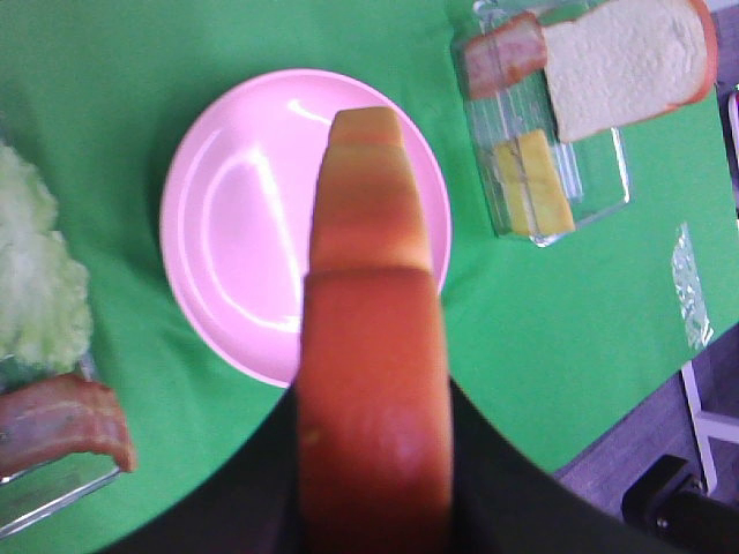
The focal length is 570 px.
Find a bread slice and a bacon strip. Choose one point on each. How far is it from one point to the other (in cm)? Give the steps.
Bread slice: pixel (635, 60), depth ≈ 45.4 cm
Bacon strip: pixel (516, 43), depth ≈ 42.0 cm
Offset across the image ≈ 10.2 cm
Depth offset = 45.4 - 42.0 = 3.4 cm
Straight-line distance = √(offset across the image² + depth offset²) = √(10.2² + 3.4²) = 10.8 cm
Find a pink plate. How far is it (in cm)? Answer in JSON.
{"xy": [237, 202], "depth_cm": 36.2}
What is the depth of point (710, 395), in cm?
197.9
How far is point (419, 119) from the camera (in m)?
0.449
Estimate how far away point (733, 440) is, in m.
1.802
